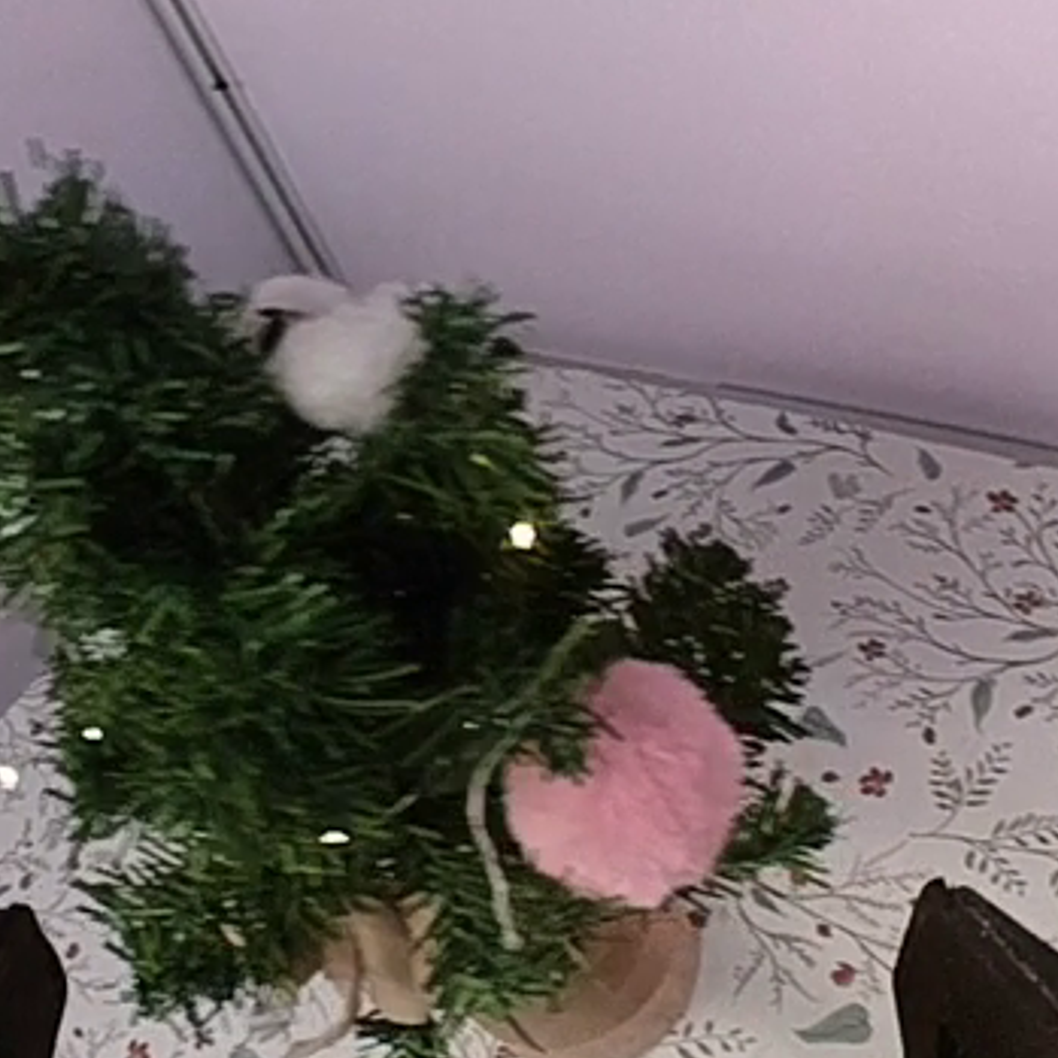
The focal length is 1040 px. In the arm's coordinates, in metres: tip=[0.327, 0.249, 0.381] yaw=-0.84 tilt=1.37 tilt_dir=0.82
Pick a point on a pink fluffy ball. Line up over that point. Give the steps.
Pink fluffy ball: at (641, 829)
Spot straight below the gripper: below the image
Offset right in the image ≈ -0.005 m
Offset up in the image ≈ 0.081 m
Image right, in the arm's axes = (cos(yaw), sin(yaw)) = (cos(-0.84), sin(-0.84)) = (0.667, -0.745)
Image up, in the arm's axes = (-sin(yaw), cos(yaw)) = (0.745, 0.667)
Move = offset right × image right + offset up × image up = -0.005 × (0.667, -0.745) + 0.081 × (0.745, 0.667) = (0.057, 0.058) m
Goal = tip + move = (0.327, 0.249) + (0.057, 0.058) = (0.384, 0.307) m
Distance to move = √(0.057² + 0.058²) = 0.081 m
Lined up to begin with (within 0.02 m)? 0.081 ≥ 0.02, so no
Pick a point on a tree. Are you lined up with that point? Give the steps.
Tree: at (310, 629)
Spot straight below the gripper: below the image
Offset right in the image ≈ -0.052 m
Offset up in the image ≈ 0.099 m
Image right, in the arm's axes = (cos(yaw), sin(yaw)) = (cos(-0.84), sin(-0.84)) = (0.667, -0.745)
Image up, in the arm's axes = (-sin(yaw), cos(yaw)) = (0.745, 0.667)
Move = offset right × image right + offset up × image up = -0.052 × (0.667, -0.745) + 0.099 × (0.745, 0.667) = (0.039, 0.105) m
Goal = tip + move = (0.327, 0.249) + (0.039, 0.105) = (0.366, 0.354) m
Distance to move = √(0.039² + 0.105²) = 0.112 m
Lined up (within 0.02 m)? 0.112 ≥ 0.02, so no
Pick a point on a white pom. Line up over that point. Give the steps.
White pom: at (344, 359)
Spot straight below the gripper: below the image
Offset right in the image ≈ -0.038 m
Offset up in the image ≈ 0.159 m
Image right, in the arm's axes = (cos(yaw), sin(yaw)) = (cos(-0.84), sin(-0.84)) = (0.667, -0.745)
Image up, in the arm's axes = (-sin(yaw), cos(yaw)) = (0.745, 0.667)
Move = offset right × image right + offset up × image up = -0.038 × (0.667, -0.745) + 0.159 × (0.745, 0.667) = (0.093, 0.134) m
Goal = tip + move = (0.327, 0.249) + (0.093, 0.134) = (0.420, 0.383) m
Distance to move = √(0.093² + 0.134²) = 0.163 m
Lined up to begin with (within 0.02 m)? 0.163 ≥ 0.02, so no
